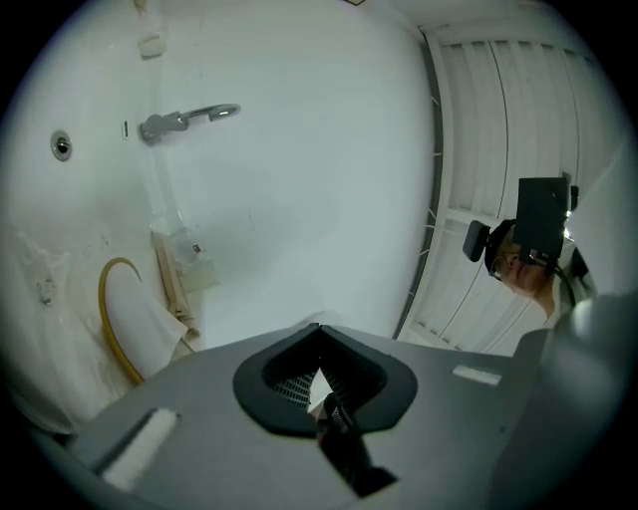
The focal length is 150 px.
<question>Is point (269, 286) or is point (398, 240) the farther one from the camera?</question>
<answer>point (398, 240)</answer>
<question>Which sits closer to the camera, point (353, 249) or point (410, 278), in this frame?</question>
<answer>point (353, 249)</answer>
<question>what is distance between point (410, 278) and point (441, 293)
Answer in meters.</question>
<answer>0.537 meters</answer>
<question>Depth to point (199, 136), please. Answer in meters.</question>
<answer>0.302 meters</answer>
<question>Measure how far point (353, 249) and point (269, 286) are from each other. Answer in meters.</question>
<answer>0.500 meters</answer>
<question>For this image, determine the depth of point (441, 293). Answer in meters.</question>
<answer>1.645 meters</answer>
